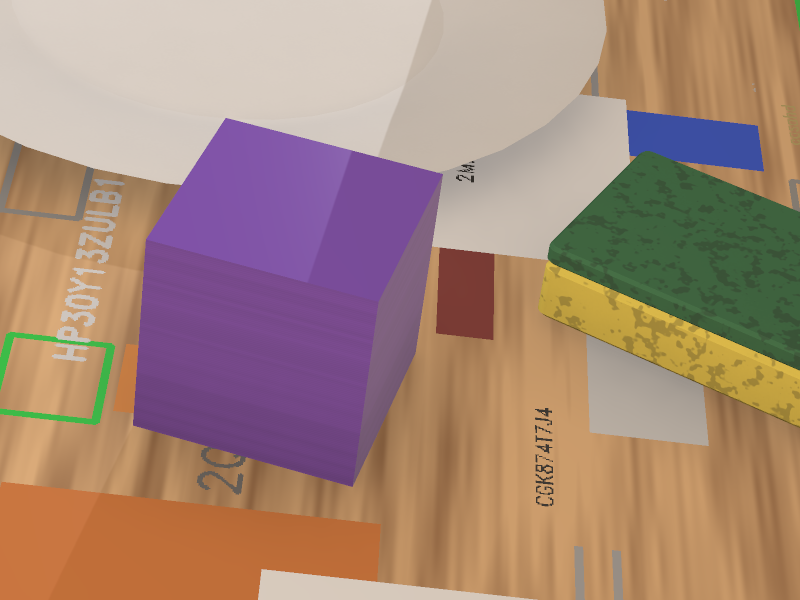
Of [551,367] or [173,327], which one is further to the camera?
[551,367]

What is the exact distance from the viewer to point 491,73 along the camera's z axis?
81.0cm

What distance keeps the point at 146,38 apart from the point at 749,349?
23.3 cm

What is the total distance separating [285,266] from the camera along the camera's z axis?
631 millimetres

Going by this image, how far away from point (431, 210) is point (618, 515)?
3.68 inches

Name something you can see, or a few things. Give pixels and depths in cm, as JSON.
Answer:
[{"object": "cube", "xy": [284, 300], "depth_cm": 63.2}]

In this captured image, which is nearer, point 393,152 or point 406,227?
point 406,227

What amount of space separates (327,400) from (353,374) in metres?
0.012

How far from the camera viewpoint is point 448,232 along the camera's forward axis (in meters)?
0.756

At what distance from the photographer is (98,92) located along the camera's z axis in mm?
784

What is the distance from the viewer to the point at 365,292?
62.7cm

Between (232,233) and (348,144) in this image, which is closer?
(232,233)

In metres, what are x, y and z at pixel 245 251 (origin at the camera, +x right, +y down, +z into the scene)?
(-0.038, -0.012, 0.634)

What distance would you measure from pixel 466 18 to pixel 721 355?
0.191 metres

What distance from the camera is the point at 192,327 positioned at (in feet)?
2.117

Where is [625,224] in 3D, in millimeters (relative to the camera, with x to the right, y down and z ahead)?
(64, -21, 726)

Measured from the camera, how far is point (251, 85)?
80.0cm

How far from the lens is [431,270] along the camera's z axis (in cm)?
74.0
